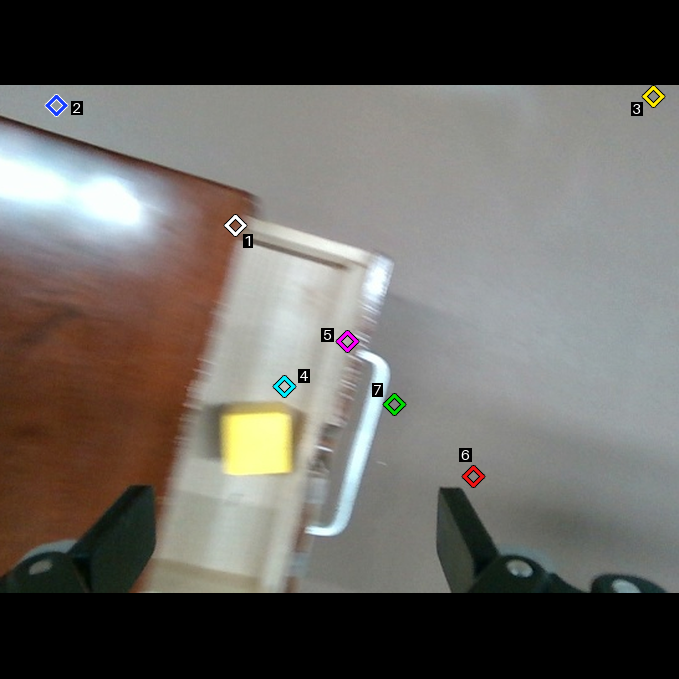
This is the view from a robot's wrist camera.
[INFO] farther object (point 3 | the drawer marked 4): point 3
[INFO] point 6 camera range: 59 cm
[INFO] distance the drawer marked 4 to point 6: 29 cm
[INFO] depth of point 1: 34 cm
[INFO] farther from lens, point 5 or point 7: point 7
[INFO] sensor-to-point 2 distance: 51 cm
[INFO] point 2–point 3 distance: 70 cm
